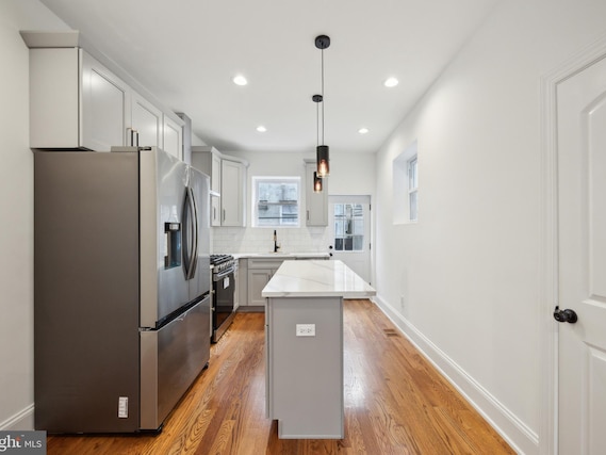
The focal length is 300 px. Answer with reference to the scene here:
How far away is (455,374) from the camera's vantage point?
2408mm

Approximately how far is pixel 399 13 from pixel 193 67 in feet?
5.93

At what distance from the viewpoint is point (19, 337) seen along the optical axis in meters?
1.83

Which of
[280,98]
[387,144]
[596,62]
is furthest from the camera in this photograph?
[387,144]

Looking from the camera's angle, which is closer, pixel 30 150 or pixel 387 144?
pixel 30 150

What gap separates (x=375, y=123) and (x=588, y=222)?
312 cm

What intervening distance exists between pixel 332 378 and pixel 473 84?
7.59 feet

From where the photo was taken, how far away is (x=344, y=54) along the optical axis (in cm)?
247

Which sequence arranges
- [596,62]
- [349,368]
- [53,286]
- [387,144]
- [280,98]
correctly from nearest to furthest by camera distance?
[596,62] → [53,286] → [349,368] → [280,98] → [387,144]

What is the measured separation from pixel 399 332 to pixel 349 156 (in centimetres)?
328

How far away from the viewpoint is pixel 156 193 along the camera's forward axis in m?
1.93

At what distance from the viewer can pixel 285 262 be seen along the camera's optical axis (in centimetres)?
326

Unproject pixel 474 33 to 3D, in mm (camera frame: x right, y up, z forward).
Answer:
(1272, 1435, 2149)

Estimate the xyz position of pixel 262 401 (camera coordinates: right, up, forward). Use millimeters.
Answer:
(-307, -1332, 2286)

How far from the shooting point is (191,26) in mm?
2167

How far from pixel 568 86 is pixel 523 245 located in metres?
0.83

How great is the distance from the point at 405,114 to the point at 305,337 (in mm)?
3113

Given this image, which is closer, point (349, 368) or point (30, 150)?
point (30, 150)

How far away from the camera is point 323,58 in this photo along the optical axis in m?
2.52

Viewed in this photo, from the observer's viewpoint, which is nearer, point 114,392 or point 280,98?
point 114,392

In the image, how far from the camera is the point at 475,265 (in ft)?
7.08

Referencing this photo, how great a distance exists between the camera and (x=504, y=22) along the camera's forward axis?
6.00 ft

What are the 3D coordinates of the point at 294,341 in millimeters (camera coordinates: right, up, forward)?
(-50, -705, 1835)
